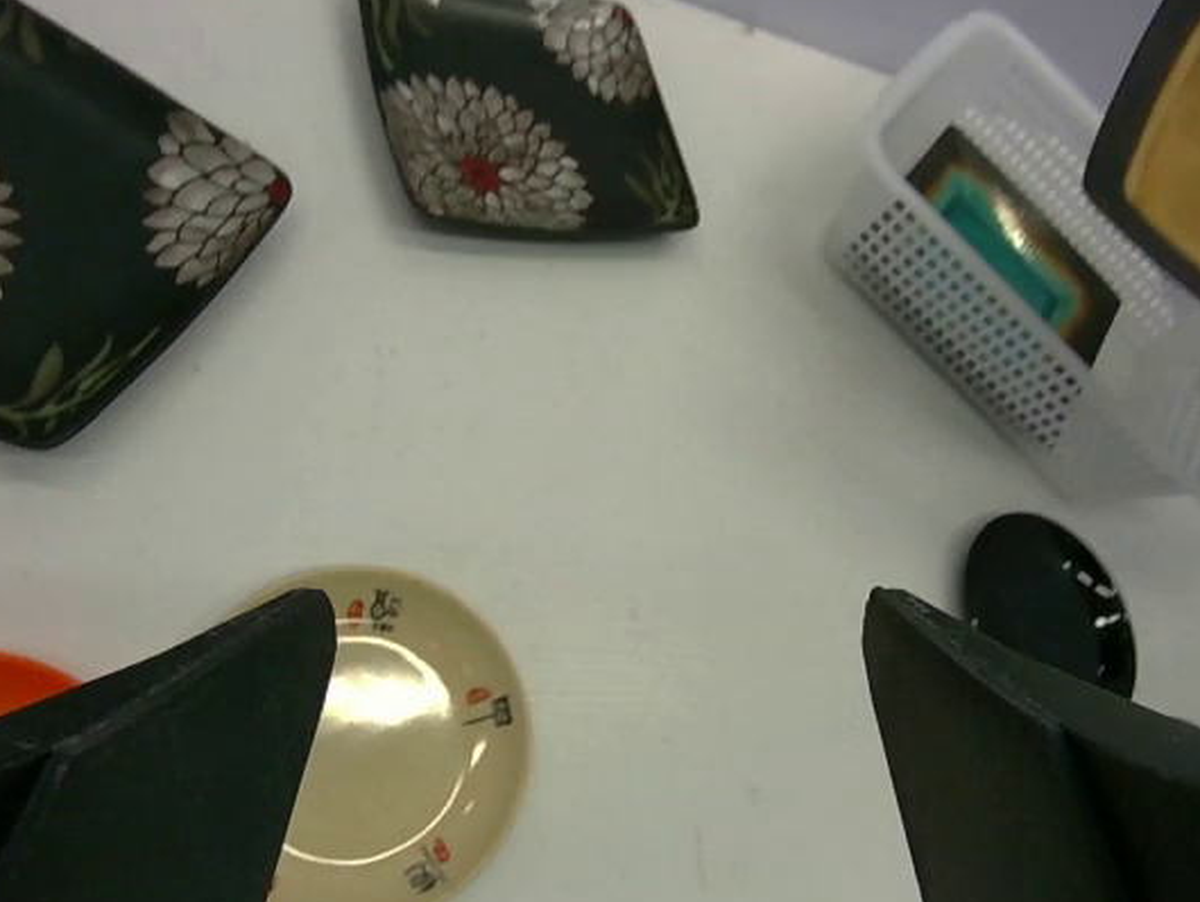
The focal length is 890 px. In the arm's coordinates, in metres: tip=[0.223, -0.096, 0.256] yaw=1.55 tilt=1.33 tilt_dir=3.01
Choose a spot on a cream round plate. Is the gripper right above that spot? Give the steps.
Cream round plate: at (415, 780)
Going straight down, the gripper lands at: (360, 783)
Offset right in the picture ≈ 0.024 m
Offset up in the picture ≈ 0.002 m
Picture right, in the arm's axes = (cos(yaw), sin(yaw)) = (cos(1.55), sin(1.55)) = (0.021, 1.000)
Picture up, in the arm's axes = (-sin(yaw), cos(yaw)) = (-1.000, 0.021)
Move = offset right × picture right + offset up × picture up = 0.024 × (0.021, 1.000) + 0.002 × (-1.000, 0.021) = (-0.001, 0.024) m
New position = tip + move = (0.223, -0.096) + (-0.001, 0.024) = (0.222, -0.072) m
Length of the move = √((-0.001)² + 0.024²) = 0.024 m
Lined up (within 0.02 m)? 0.024 ≥ 0.02, so no
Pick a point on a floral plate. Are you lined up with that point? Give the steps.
Floral plate: at (78, 214)
Going straight down, the gripper lands at: (360, 783)
Offset right in the picture ≈ -0.158 m
Offset up in the picture ≈ 0.242 m
Picture right, in the arm's axes = (cos(yaw), sin(yaw)) = (cos(1.55), sin(1.55)) = (0.021, 1.000)
Picture up, in the arm's axes = (-sin(yaw), cos(yaw)) = (-1.000, 0.021)
Move = offset right × picture right + offset up × picture up = -0.158 × (0.021, 1.000) + 0.242 × (-1.000, 0.021) = (-0.245, -0.153) m
New position = tip + move = (0.223, -0.096) + (-0.245, -0.153) = (-0.022, -0.249) m
Length of the move = √((-0.245)² + (-0.153)²) = 0.289 m
Lined up (within 0.02 m)? 0.289 ≥ 0.02, so no
